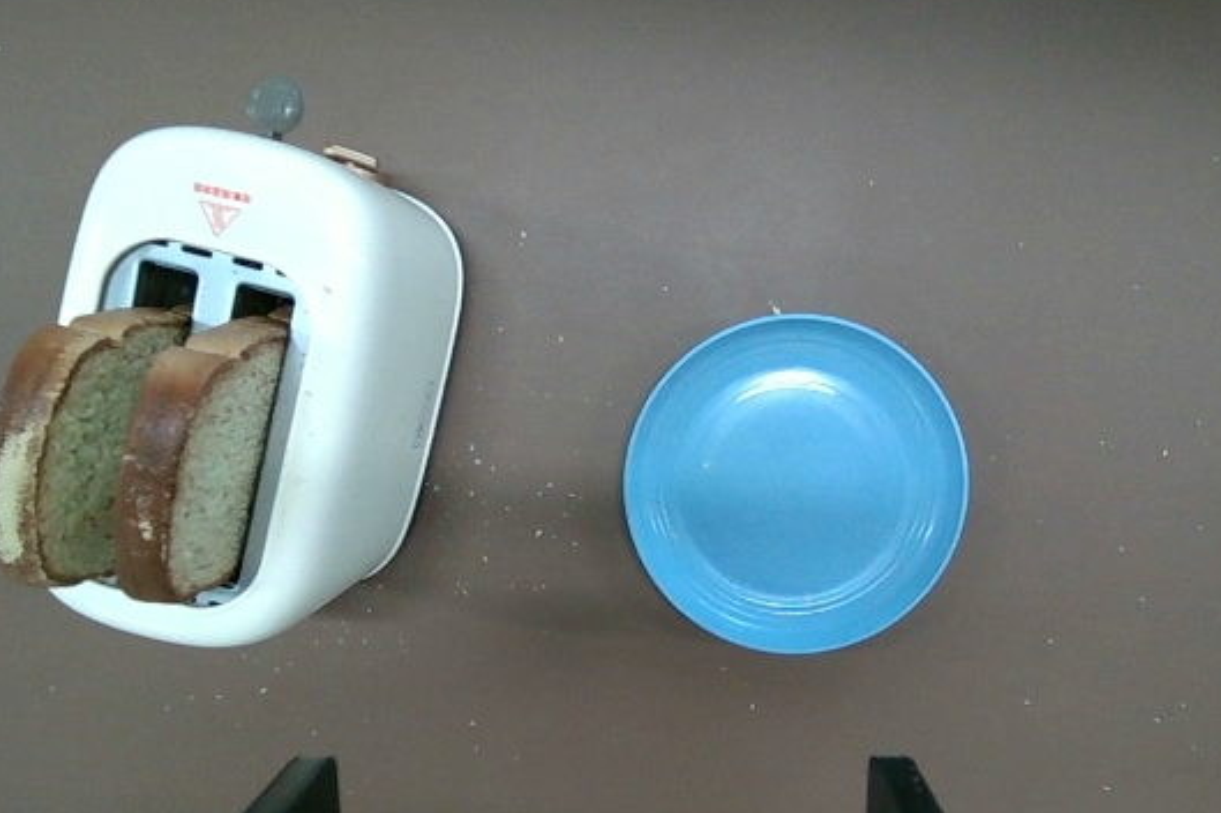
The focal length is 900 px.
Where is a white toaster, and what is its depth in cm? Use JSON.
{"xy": [231, 225], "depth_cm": 36.5}
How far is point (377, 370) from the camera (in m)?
0.395
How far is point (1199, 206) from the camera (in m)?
0.521
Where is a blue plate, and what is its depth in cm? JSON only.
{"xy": [797, 463], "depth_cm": 52.7}
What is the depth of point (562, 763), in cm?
55.4
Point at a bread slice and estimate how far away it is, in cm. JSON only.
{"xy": [68, 398], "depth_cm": 31.4}
